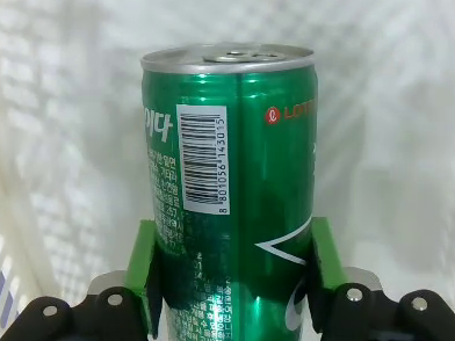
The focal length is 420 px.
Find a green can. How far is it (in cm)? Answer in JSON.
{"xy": [230, 217], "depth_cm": 11.1}
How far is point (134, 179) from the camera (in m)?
0.174
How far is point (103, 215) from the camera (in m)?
0.179
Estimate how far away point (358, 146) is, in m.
0.165
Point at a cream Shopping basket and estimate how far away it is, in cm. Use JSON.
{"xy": [16, 67], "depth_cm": 16.1}
